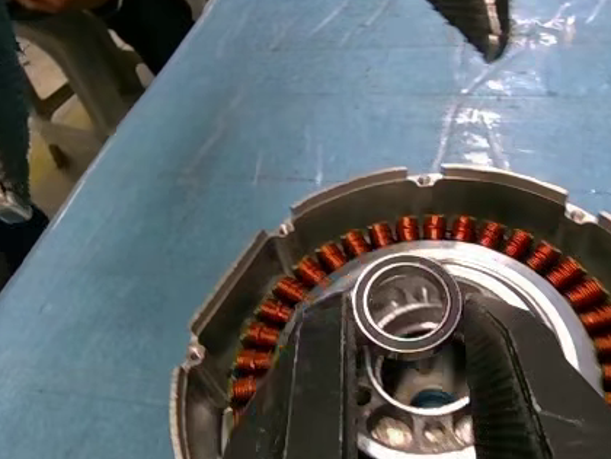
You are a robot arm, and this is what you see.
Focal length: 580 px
* **nearer the camera, point [195, 372] or point [16, 362]:** point [195, 372]
* **lens-to-point [274, 203] distance (centimeters):** 19.6
* **camera-to-point [569, 10] distance (centimeters):** 23.7
* **shallower of point [200, 127] and point [136, 279]:** point [136, 279]
